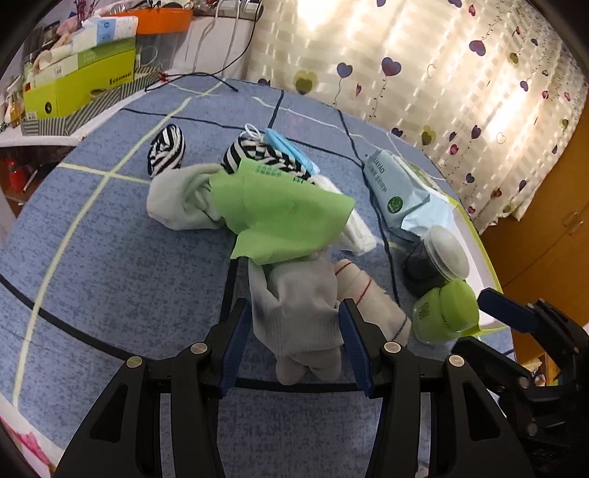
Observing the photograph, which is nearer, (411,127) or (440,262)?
(440,262)

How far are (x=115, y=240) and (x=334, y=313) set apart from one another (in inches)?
7.04

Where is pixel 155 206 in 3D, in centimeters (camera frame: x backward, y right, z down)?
(-14.8, -10.5, -3.0)

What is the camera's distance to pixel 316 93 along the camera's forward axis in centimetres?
51.6

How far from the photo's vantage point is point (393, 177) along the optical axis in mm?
278

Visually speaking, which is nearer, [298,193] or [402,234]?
[298,193]

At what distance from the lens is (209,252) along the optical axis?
0.17 metres

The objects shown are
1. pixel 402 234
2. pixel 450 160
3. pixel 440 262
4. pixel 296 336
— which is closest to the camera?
pixel 296 336

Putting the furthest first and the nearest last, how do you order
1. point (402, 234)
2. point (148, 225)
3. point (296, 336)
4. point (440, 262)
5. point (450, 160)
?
point (450, 160) > point (402, 234) > point (440, 262) > point (148, 225) > point (296, 336)

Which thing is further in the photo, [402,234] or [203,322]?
[402,234]

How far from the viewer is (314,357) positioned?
0.12 meters

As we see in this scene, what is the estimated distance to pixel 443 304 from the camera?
6.63 inches

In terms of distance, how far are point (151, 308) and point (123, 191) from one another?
12.7 cm

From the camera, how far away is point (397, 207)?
0.26 metres

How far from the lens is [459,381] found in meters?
0.05

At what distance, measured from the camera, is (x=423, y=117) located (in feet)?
1.92

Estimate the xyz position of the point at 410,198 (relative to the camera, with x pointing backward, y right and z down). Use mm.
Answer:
(-248, 145, -59)

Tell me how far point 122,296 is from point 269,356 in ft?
0.38

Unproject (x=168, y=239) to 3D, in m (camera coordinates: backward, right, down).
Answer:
(-0.166, -0.103, -0.006)

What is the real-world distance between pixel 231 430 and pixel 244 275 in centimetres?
11.5

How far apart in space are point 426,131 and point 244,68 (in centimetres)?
63.8

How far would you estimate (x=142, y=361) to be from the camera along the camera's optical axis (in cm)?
6.5

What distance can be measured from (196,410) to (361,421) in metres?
0.14
